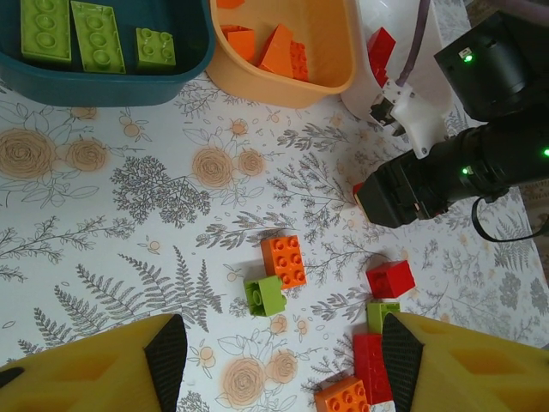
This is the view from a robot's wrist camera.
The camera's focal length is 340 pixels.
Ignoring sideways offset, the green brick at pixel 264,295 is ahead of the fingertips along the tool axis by 15 cm.
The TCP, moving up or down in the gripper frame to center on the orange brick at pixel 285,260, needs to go 11 cm down.
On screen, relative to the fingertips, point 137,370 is lower.
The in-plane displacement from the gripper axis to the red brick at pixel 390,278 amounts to 12 cm to the right and 16 cm down.
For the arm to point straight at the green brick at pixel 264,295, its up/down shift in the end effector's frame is 12 cm down.
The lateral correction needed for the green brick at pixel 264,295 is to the left.
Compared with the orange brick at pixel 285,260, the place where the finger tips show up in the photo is lower.
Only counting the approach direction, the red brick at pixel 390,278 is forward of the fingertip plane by 22 cm.
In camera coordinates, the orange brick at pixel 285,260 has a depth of 31 cm.
